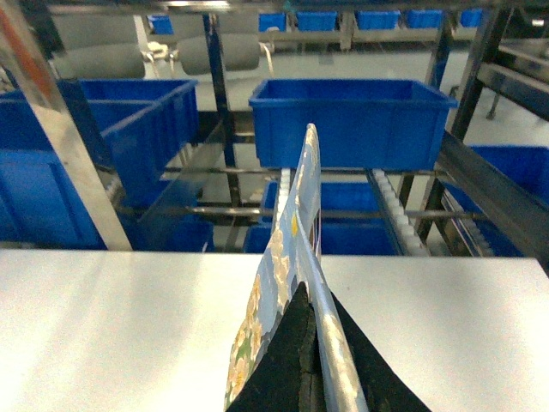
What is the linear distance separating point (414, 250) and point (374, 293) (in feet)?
0.602

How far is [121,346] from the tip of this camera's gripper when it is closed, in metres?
0.359

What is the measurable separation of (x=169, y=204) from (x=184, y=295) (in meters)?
0.276

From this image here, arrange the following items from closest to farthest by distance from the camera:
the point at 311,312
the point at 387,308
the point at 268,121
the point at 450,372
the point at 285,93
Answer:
the point at 311,312 < the point at 450,372 < the point at 387,308 < the point at 268,121 < the point at 285,93

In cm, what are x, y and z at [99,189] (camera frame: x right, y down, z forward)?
(-22.0, -2.7, 41.5)

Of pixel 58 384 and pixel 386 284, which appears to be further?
pixel 386 284

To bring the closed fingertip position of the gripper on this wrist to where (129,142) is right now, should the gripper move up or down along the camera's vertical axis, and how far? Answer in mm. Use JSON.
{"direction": "up", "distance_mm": 154}

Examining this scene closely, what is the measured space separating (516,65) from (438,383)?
0.846 meters

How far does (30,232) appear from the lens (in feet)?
1.852

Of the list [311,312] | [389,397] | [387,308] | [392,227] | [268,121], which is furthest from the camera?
[268,121]

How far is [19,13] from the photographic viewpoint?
0.955 feet

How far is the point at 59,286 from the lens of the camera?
0.442 meters

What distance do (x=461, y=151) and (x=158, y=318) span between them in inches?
31.14

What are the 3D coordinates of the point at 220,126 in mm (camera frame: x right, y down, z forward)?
(-187, -265, 1065)

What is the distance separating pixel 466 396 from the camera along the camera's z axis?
0.330 m

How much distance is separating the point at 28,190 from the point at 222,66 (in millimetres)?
666

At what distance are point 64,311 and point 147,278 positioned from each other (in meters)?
0.101

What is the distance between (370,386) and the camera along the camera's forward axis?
0.207ft

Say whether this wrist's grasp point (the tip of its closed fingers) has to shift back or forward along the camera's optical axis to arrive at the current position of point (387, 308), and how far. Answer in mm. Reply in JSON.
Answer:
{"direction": "forward", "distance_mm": 305}

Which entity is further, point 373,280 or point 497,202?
point 497,202

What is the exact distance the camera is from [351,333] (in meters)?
0.075

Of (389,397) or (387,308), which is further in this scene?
(387,308)

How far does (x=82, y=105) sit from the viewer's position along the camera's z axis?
369mm

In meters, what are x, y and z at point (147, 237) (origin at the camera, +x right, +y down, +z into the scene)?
(-0.213, 0.040, 0.545)

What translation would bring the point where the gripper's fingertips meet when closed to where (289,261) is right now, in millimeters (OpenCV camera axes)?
(-6, -5, 27)

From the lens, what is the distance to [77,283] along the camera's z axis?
44.5 cm

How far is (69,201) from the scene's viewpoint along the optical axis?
0.528m
